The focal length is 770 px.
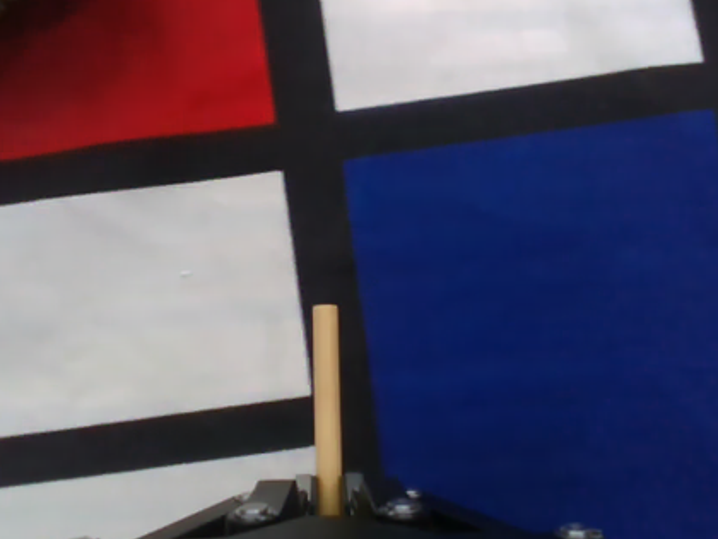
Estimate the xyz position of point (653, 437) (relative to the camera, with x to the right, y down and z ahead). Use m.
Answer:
(0.124, 0.071, 0.330)

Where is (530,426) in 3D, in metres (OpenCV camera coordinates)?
(0.073, 0.067, 0.329)

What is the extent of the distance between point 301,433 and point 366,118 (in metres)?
0.138

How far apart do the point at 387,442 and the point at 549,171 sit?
0.442 ft

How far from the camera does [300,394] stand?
32.8cm

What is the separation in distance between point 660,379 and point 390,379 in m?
0.114

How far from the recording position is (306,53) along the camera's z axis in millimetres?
334

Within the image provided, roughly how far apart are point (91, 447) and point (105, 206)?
103 mm

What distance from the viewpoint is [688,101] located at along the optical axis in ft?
1.103

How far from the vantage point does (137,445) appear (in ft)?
1.068

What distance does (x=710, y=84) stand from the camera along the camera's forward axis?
1.104ft

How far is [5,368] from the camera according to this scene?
1.068 ft

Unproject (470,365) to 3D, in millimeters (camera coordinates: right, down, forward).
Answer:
(48, 41, 330)

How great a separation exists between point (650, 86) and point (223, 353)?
0.216 m

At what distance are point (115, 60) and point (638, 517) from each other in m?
0.295

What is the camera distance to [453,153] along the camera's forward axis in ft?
1.094

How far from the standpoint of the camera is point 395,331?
1.082 ft

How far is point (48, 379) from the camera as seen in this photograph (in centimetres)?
32.6
